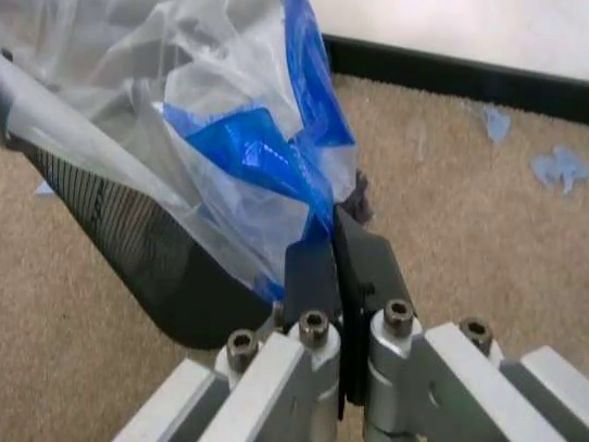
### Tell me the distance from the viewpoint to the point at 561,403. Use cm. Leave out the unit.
6.2

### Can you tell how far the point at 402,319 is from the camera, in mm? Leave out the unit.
83

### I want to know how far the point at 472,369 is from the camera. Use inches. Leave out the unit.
2.6

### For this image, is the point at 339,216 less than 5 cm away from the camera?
No

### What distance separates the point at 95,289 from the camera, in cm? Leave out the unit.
42.5

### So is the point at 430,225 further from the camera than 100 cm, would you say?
No

